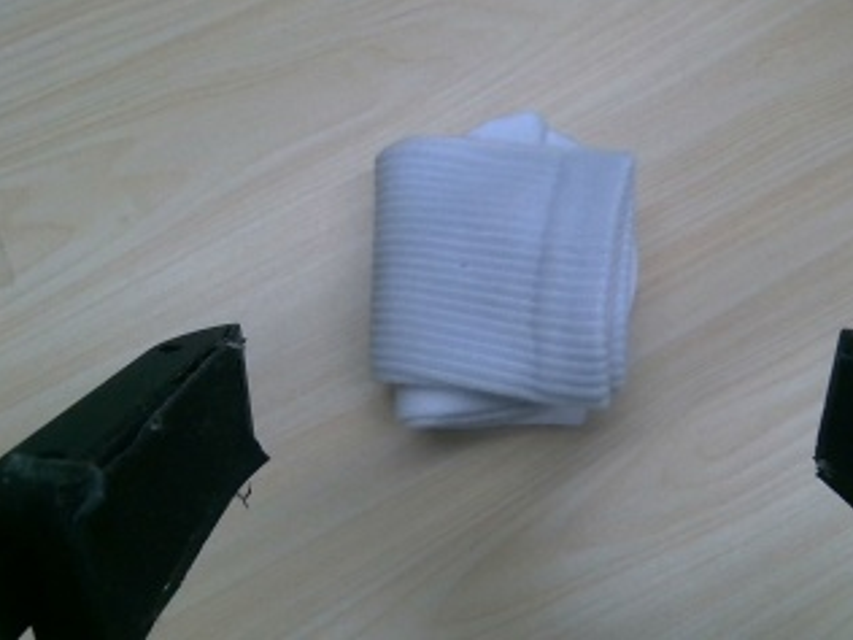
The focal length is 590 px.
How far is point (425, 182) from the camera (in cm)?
17.0
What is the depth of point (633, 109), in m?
0.211
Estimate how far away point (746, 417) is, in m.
0.186
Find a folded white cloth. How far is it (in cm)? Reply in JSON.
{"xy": [503, 282], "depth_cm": 15.8}
